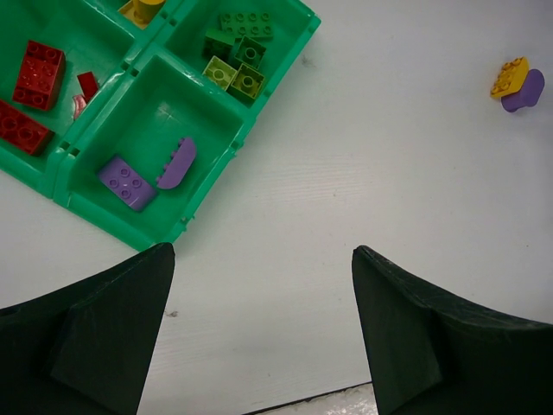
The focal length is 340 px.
Sweeping left in the camera image, does the gripper travel away from or toward the purple lego at (116, 175)?
Answer: toward
If you swept your gaze across the photo from one side edge to the other, which edge, right or left, should you start from to reach the purple lego at (116, 175) as early as possible?
Answer: left
Suppose someone pokes the green tray at (154, 99) so it slides left in the picture; does it go away from the centre or toward the centre of the frame?
Answer: away from the centre
